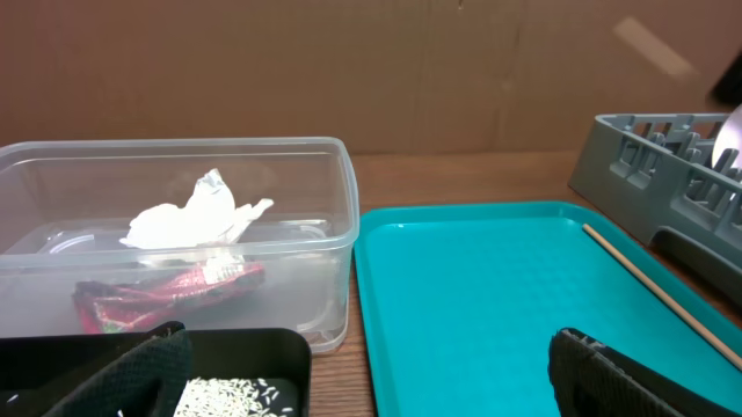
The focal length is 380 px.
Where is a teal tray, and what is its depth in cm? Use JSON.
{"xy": [485, 276], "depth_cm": 37.3}
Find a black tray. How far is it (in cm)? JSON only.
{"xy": [267, 353], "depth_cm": 25.5}
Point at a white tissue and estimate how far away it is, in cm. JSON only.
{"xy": [206, 224], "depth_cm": 34.3}
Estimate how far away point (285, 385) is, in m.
0.261
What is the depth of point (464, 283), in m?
0.364
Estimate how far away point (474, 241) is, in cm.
42.3
